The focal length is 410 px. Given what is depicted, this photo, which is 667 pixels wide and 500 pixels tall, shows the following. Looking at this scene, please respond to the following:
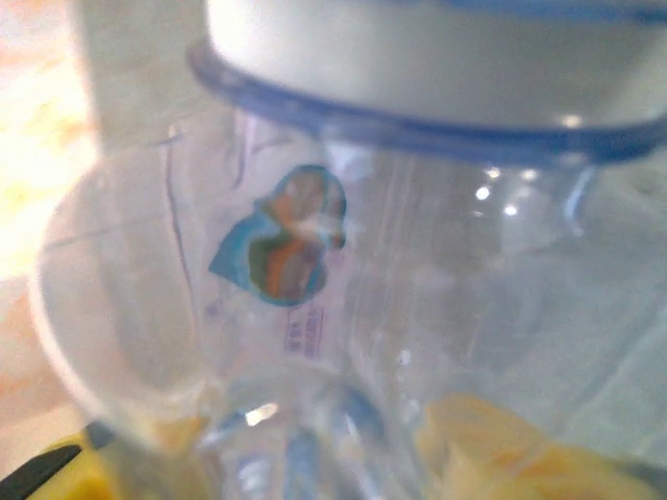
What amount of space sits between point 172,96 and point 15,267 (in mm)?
288

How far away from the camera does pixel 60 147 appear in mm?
468

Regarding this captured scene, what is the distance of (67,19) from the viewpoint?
45.6 cm

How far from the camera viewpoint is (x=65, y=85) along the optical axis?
463mm

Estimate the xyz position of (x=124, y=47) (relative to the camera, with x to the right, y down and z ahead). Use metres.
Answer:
(-0.205, -0.191, 0.387)

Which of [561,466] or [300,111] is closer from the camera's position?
[561,466]

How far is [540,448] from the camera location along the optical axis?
0.063 metres

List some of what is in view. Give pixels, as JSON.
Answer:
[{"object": "blue neck ring", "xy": [417, 132]}]

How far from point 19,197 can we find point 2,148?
53 mm

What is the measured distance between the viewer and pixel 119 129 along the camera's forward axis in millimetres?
433

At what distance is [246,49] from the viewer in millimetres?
262

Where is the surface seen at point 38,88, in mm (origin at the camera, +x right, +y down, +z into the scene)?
(-332, -176, 447)

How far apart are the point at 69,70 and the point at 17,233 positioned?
0.641 ft

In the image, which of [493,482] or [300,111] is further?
[300,111]

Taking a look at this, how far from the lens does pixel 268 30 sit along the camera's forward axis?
25.1 cm

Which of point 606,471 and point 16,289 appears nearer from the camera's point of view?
point 606,471

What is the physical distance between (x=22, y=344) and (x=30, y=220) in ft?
0.474

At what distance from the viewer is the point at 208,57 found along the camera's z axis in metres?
0.281
